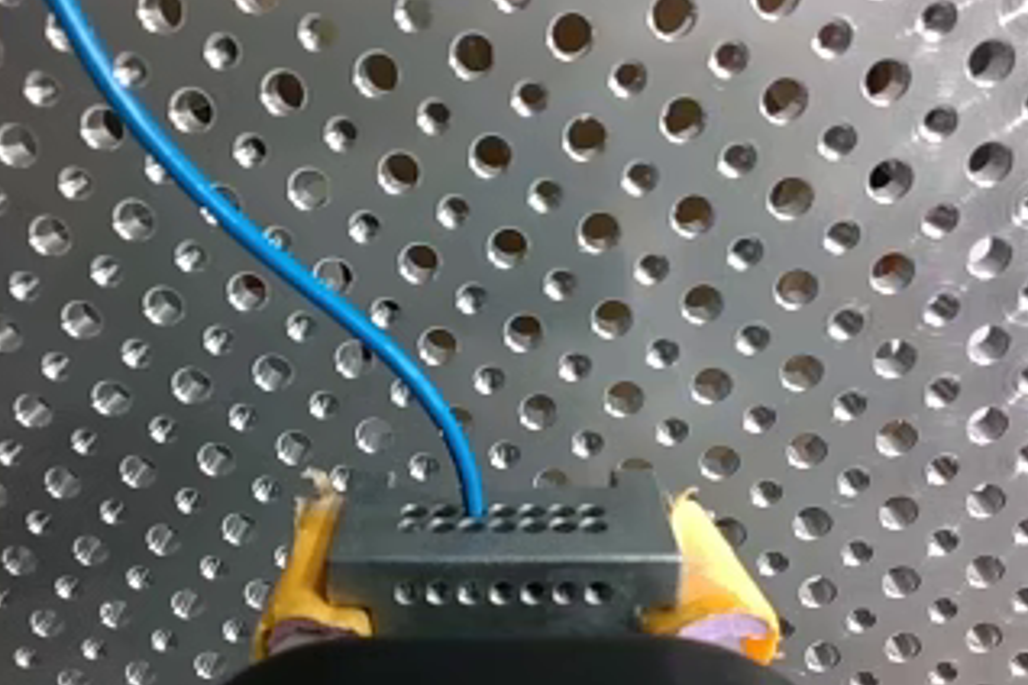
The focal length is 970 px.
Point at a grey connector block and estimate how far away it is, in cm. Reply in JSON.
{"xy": [544, 570], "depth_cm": 10.9}
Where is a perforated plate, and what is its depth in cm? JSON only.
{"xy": [745, 224], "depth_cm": 20.8}
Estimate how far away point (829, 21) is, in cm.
19.1
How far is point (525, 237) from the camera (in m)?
0.21
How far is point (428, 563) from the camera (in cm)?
10.9
